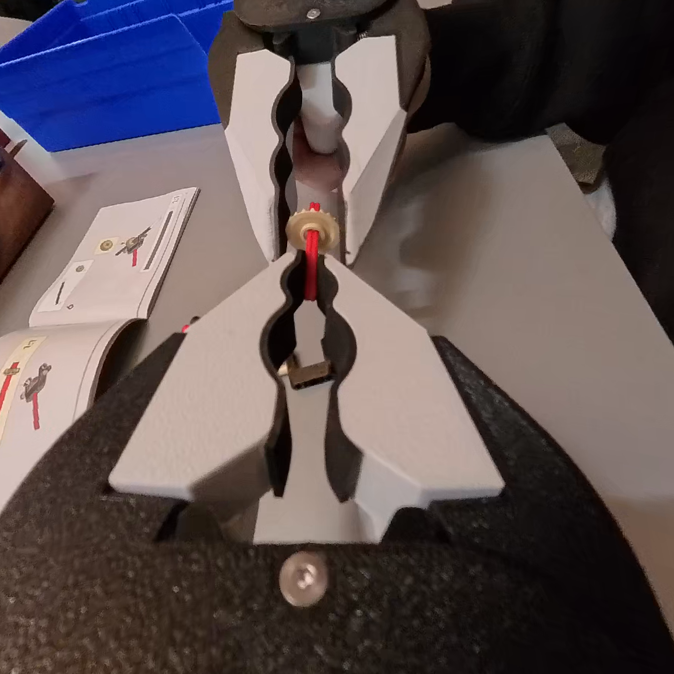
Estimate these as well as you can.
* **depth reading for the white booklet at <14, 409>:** 8.7 inches.
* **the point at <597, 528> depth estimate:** 2.6 inches.
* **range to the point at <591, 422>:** 6.8 inches.
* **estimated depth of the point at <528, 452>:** 2.9 inches.
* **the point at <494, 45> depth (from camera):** 9.1 inches.
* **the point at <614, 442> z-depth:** 6.6 inches.
